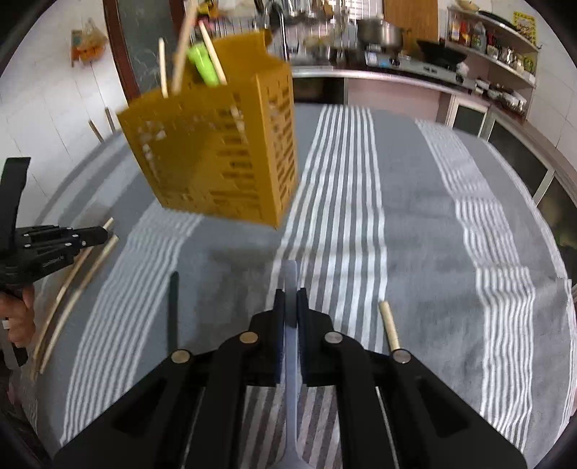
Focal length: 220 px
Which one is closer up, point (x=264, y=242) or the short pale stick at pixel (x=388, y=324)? the short pale stick at pixel (x=388, y=324)
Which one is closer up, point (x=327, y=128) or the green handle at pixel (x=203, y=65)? the green handle at pixel (x=203, y=65)
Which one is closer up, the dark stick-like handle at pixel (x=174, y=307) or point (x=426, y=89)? the dark stick-like handle at pixel (x=174, y=307)
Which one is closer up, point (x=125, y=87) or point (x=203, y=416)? point (x=203, y=416)
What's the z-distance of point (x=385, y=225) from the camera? approximately 192 mm
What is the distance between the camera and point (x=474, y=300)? approximately 133 mm
